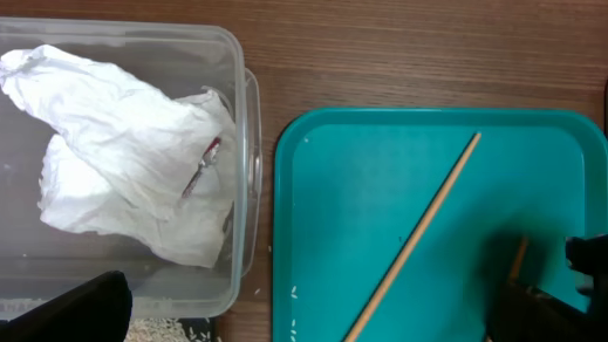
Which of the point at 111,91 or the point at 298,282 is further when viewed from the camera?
the point at 298,282

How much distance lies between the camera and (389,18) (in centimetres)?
34.5

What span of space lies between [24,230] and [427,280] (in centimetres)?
36.1

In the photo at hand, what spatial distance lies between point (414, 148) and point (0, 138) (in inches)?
14.47

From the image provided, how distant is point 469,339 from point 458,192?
0.134 metres

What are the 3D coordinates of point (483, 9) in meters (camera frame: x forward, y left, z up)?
(0.347, -0.169, 0.152)

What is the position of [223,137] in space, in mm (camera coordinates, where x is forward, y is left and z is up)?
(323, 68, 28)

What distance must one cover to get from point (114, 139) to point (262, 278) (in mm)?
170

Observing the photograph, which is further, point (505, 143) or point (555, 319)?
point (505, 143)

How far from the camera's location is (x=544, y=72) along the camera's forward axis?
1.144 feet

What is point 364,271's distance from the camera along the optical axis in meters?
0.344

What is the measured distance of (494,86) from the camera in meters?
0.348

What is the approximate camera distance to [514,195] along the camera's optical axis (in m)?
0.345

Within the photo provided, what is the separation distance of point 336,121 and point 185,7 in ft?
0.564

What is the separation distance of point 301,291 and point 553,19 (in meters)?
0.348

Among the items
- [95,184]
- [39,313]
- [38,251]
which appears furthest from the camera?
[38,251]

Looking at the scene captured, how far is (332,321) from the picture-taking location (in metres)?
0.344

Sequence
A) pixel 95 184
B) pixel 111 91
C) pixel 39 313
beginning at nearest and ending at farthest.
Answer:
1. pixel 39 313
2. pixel 111 91
3. pixel 95 184

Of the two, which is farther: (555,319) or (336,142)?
(336,142)

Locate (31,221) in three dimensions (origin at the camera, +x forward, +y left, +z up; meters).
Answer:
(0.340, 0.240, -0.045)

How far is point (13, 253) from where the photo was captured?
34.1 centimetres

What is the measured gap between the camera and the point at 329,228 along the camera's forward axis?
0.344 metres

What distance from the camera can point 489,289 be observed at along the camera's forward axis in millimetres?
346
